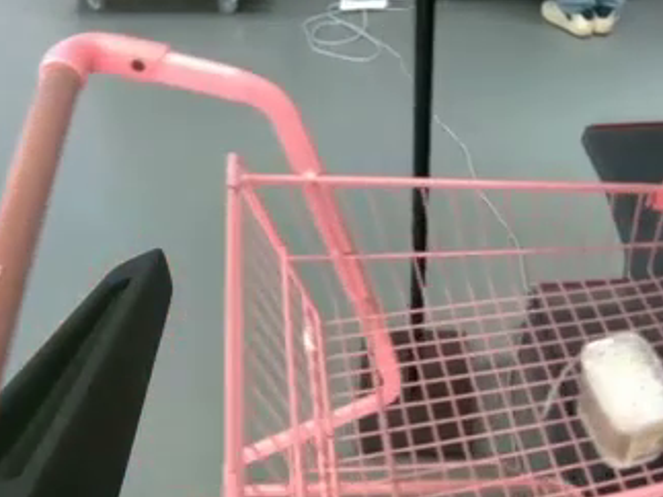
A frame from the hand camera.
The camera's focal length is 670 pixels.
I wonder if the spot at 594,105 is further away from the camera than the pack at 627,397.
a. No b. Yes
b. Yes
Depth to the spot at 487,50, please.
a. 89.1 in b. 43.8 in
a. 89.1 in
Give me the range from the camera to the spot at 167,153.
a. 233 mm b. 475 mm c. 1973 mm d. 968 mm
c. 1973 mm
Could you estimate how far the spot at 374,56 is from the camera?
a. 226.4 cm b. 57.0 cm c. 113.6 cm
a. 226.4 cm
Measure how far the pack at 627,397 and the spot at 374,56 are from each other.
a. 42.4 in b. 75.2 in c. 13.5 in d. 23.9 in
b. 75.2 in
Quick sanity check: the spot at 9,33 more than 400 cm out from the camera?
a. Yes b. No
b. No
